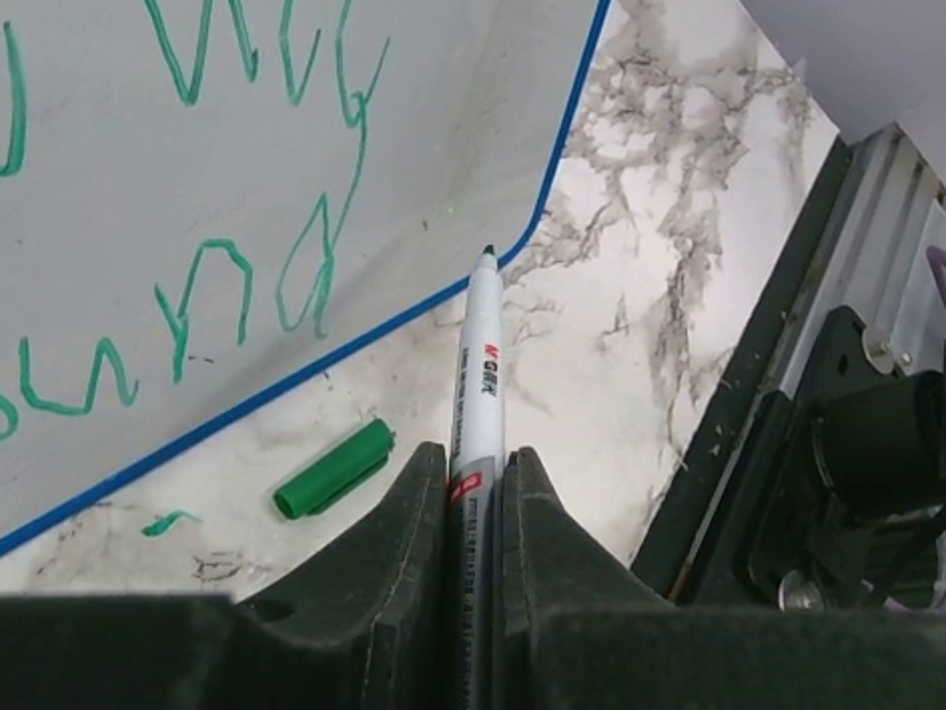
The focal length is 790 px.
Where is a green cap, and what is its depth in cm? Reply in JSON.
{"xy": [333, 472], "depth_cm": 24.5}
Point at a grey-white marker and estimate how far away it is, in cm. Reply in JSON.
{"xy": [474, 420], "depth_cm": 14.5}
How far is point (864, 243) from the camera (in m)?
0.52
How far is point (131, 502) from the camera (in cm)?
21.7
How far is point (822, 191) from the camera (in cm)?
53.0
